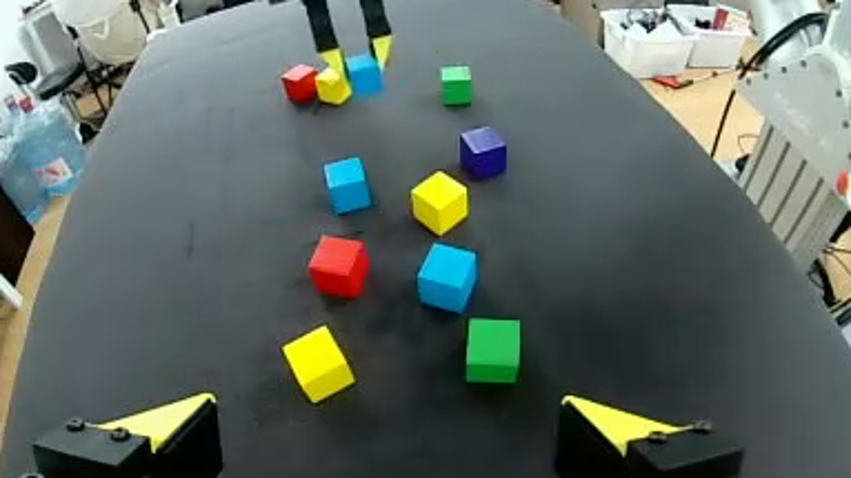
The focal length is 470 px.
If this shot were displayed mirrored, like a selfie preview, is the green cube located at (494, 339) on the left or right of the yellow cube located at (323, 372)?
left
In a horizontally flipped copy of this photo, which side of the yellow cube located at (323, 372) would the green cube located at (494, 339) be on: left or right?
left
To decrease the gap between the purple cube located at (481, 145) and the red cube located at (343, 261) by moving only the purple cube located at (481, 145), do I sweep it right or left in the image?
left
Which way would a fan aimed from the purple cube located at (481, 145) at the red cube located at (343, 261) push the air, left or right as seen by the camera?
left
